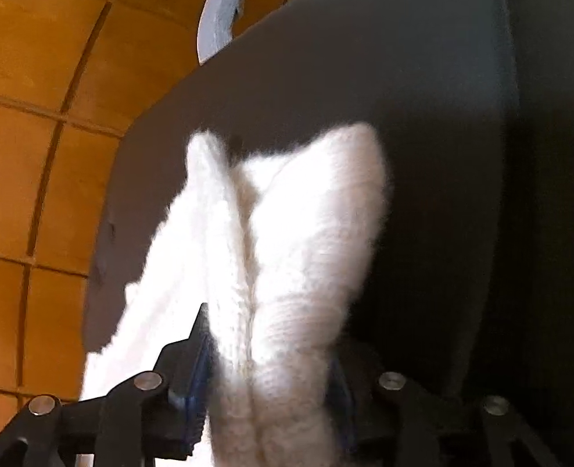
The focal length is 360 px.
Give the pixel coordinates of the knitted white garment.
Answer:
[290,252]

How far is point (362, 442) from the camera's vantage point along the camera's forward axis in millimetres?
63

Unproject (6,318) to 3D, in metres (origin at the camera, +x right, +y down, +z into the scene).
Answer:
(-0.711, 0.228, 0.694)

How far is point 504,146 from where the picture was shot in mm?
95

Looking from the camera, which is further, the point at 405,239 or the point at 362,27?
the point at 362,27

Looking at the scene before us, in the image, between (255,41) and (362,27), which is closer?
(362,27)

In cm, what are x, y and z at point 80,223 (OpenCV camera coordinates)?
(-52.6, -2.1, 80.9)

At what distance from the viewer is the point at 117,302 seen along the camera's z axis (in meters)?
0.49

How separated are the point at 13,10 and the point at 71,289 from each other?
2.586 ft

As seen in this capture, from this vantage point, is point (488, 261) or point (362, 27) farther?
point (362, 27)

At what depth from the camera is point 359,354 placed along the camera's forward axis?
9.0 centimetres

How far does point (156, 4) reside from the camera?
0.86m

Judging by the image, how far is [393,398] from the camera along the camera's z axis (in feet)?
0.23

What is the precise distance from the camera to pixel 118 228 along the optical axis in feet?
1.89

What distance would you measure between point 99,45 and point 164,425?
1.02 meters

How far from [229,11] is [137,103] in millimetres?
536

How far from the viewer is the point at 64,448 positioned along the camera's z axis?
54mm

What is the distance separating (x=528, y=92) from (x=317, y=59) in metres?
0.12
